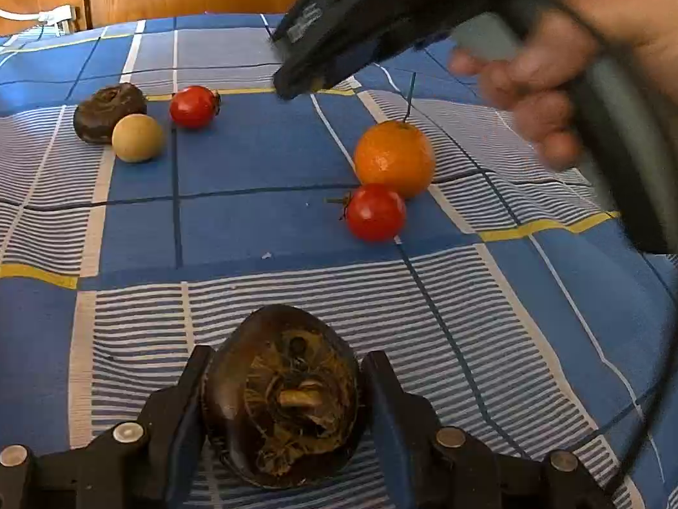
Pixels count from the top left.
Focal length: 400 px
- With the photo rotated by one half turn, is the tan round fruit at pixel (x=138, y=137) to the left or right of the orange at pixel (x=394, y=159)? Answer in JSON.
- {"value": "right"}
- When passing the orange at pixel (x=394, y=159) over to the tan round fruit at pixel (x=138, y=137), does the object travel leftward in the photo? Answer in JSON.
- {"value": "yes"}
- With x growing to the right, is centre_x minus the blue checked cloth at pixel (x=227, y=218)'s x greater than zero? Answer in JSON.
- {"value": "yes"}
